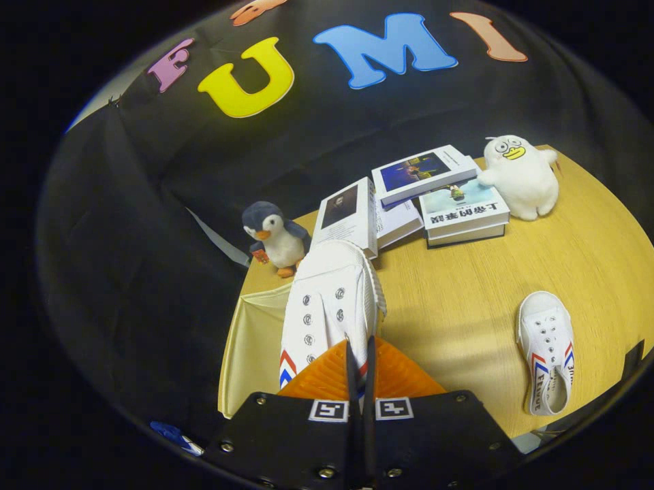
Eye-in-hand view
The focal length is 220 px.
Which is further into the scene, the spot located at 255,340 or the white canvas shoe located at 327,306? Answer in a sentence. I think the spot located at 255,340.
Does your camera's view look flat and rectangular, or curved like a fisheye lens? It looks curved like a fisheye view, with dark areas around the edges.
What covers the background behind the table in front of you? Black fabric-like material covers the background, with colourful letters on it.
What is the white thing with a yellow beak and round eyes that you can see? It is a plush toy that looks like a white bird.
